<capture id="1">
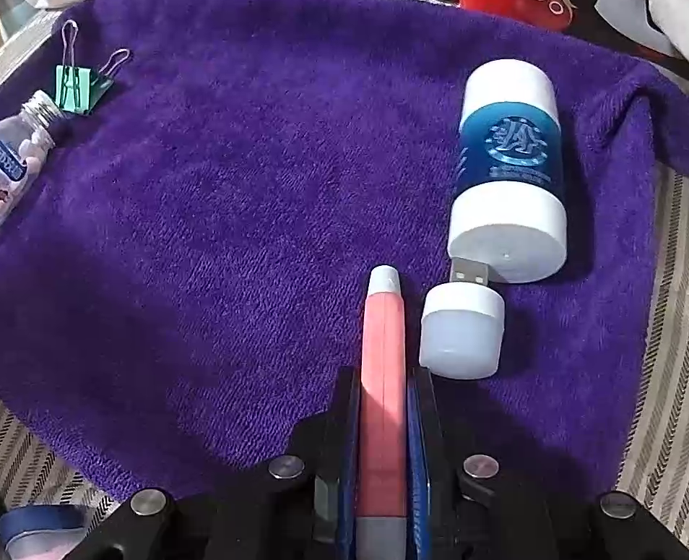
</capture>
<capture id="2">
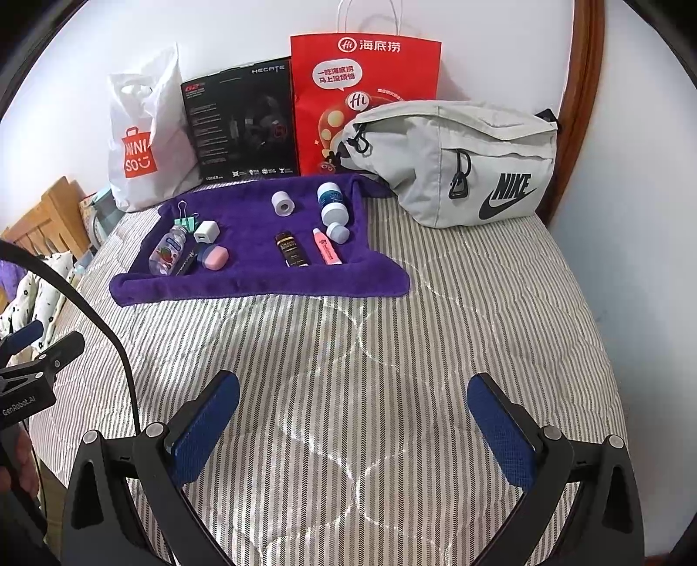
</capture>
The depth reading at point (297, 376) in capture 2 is 0.24 meters.
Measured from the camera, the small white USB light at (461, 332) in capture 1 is 0.11 meters away.
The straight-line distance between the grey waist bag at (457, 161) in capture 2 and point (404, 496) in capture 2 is 0.37 meters.
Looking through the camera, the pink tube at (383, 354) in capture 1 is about 0.12 meters away.
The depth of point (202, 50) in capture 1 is 0.21 meters.
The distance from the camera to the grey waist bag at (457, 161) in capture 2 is 0.29 meters.
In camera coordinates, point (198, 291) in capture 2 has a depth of 0.28 meters.
